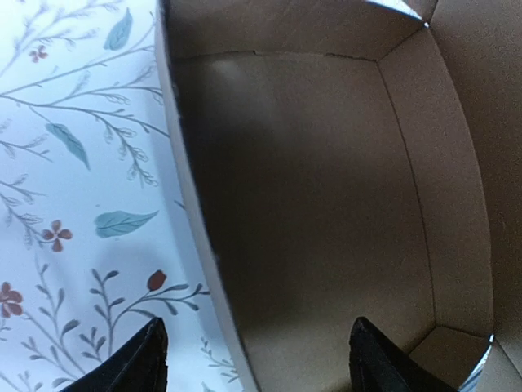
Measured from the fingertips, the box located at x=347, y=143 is 13.6 centimeters away.
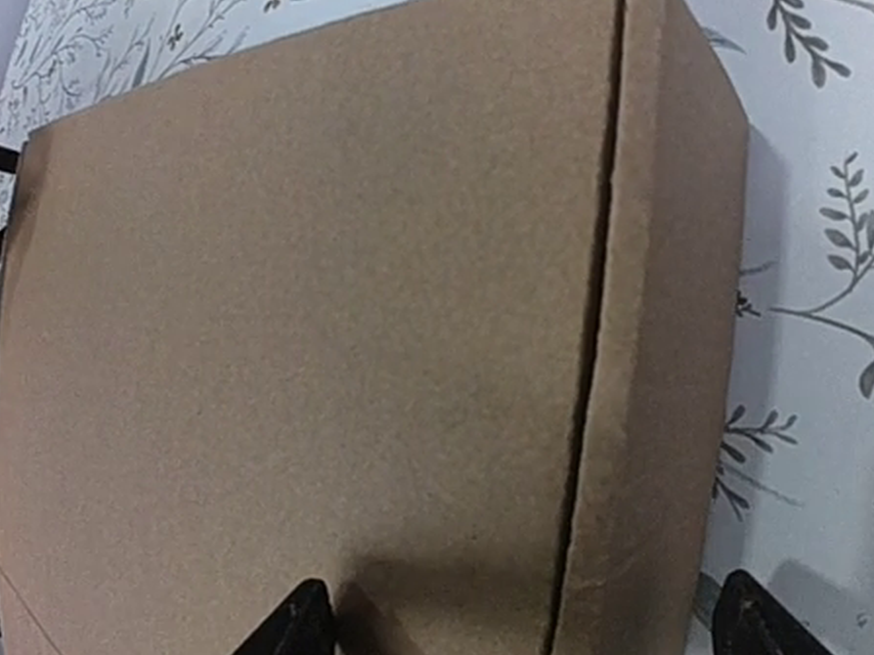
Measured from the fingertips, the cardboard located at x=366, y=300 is 5.4 centimeters away.
